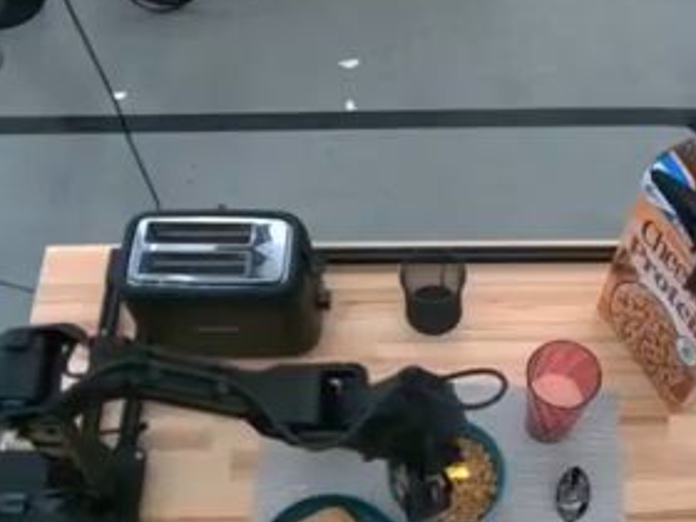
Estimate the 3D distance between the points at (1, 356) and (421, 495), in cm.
42.8
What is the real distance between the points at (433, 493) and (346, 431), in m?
0.132
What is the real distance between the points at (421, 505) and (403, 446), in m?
0.067
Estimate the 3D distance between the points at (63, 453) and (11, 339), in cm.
17.9
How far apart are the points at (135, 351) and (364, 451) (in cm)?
25.8
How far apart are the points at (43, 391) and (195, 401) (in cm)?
12.7
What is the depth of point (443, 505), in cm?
84.8
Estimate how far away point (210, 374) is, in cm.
72.7
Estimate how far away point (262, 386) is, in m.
0.752
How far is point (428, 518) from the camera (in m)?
0.862
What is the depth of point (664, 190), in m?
0.644
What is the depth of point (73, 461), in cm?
84.7
